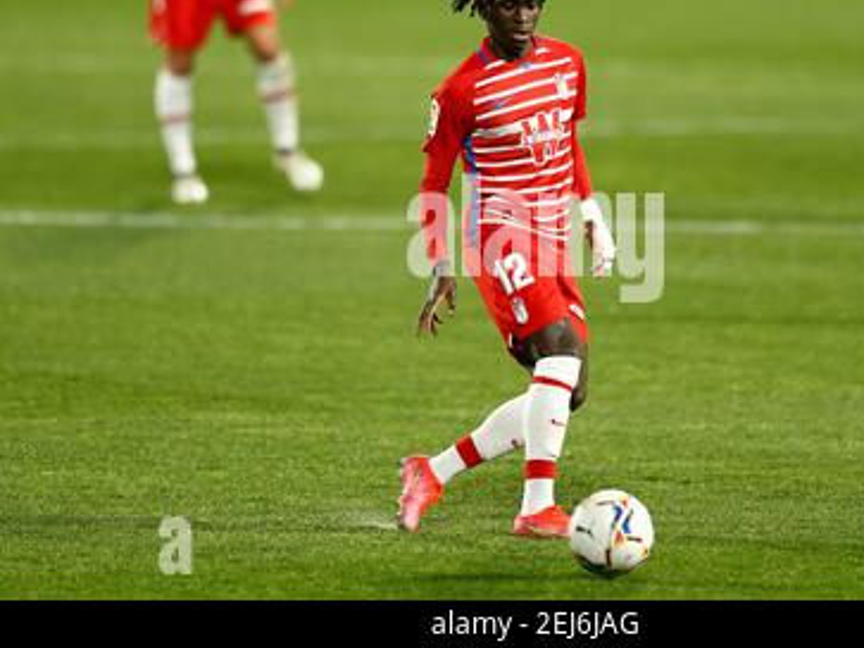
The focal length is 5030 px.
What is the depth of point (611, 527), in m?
17.125
